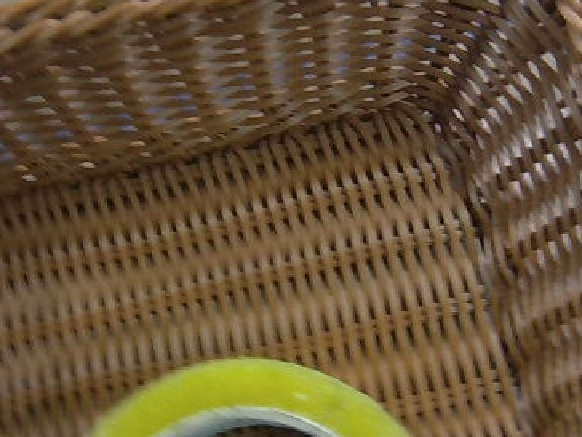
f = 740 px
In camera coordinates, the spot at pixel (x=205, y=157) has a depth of 258 millimetres.
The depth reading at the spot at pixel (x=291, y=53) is 234 millimetres.
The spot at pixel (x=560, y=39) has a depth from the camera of 210 millimetres.
